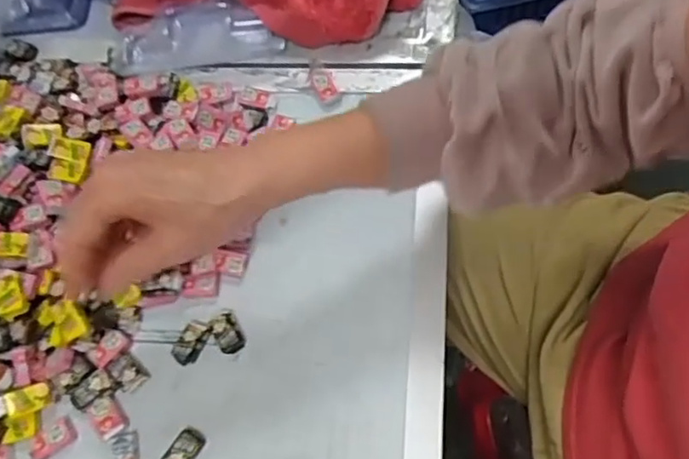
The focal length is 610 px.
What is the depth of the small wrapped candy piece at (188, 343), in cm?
42.1
